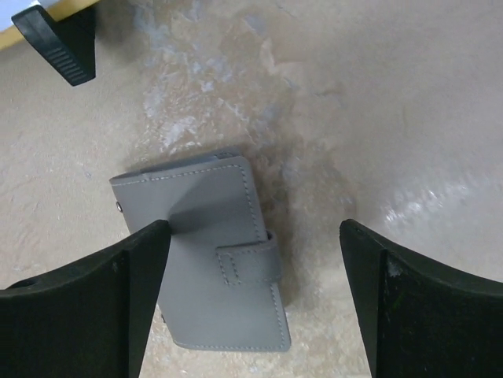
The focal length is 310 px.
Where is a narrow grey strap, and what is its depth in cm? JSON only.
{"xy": [247, 264], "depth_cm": 15.0}
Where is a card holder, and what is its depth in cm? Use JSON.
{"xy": [218, 301], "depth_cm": 16.2}
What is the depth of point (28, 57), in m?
0.160
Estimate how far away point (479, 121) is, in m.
0.132
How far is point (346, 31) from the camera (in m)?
0.130
